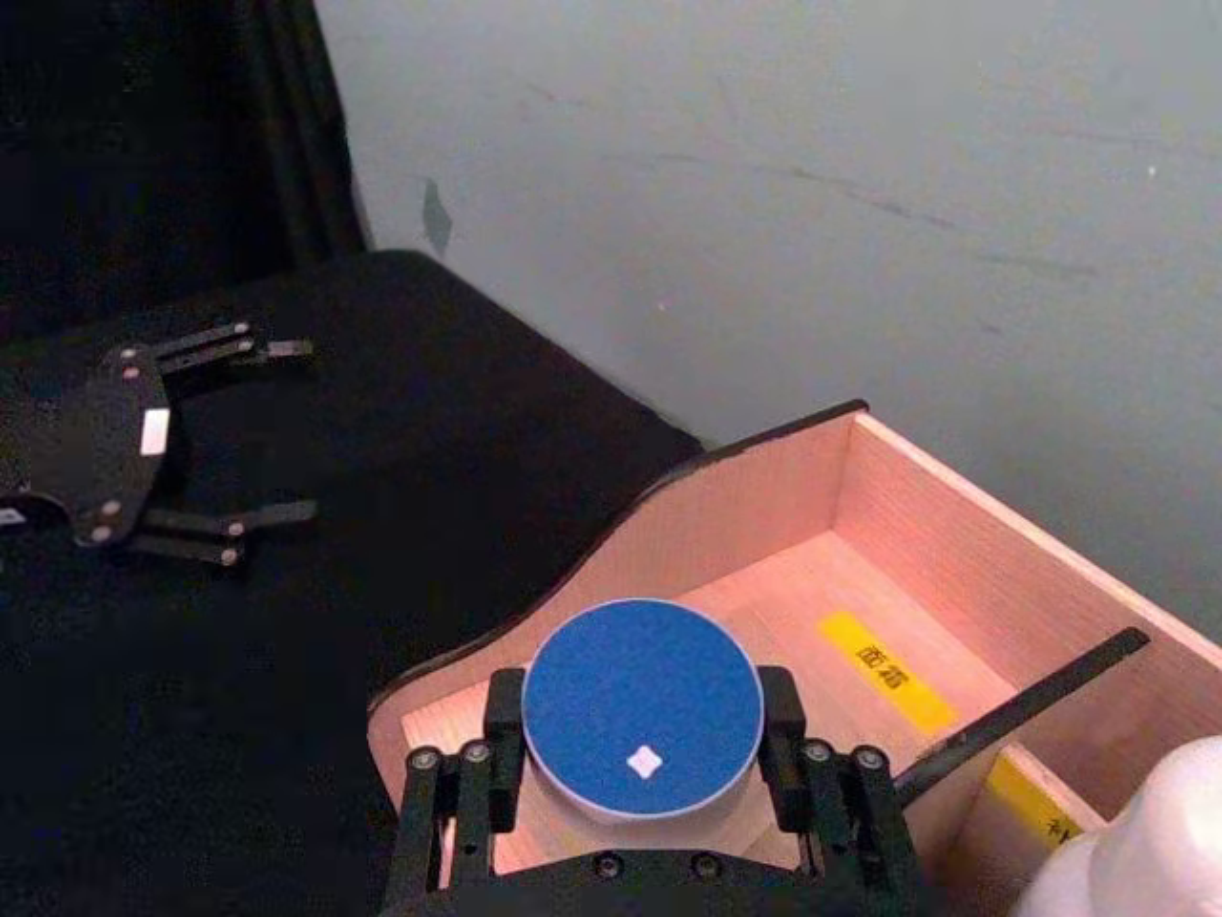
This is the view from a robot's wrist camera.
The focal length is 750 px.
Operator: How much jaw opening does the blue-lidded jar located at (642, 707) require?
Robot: 46 mm wide.
